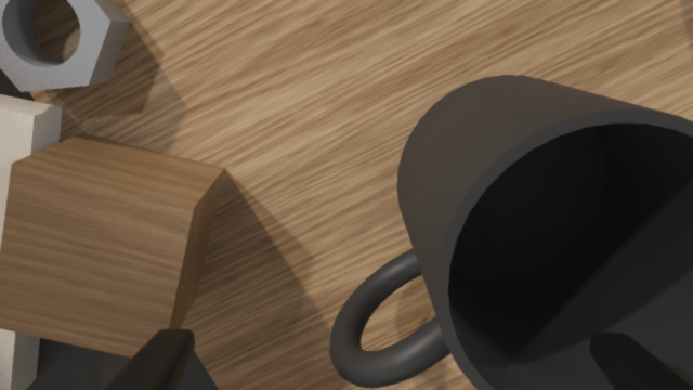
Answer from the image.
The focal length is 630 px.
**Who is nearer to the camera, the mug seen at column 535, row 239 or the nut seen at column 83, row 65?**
The nut is nearer.

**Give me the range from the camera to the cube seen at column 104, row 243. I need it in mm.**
Close to 186 millimetres.

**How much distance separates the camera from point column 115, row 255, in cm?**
18.7 centimetres or so.

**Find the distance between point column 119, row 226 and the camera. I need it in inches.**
About 7.3 inches from the camera.

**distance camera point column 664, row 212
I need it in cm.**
About 19.2 centimetres from the camera.

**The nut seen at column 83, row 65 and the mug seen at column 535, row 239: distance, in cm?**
Just about 17.1 centimetres.

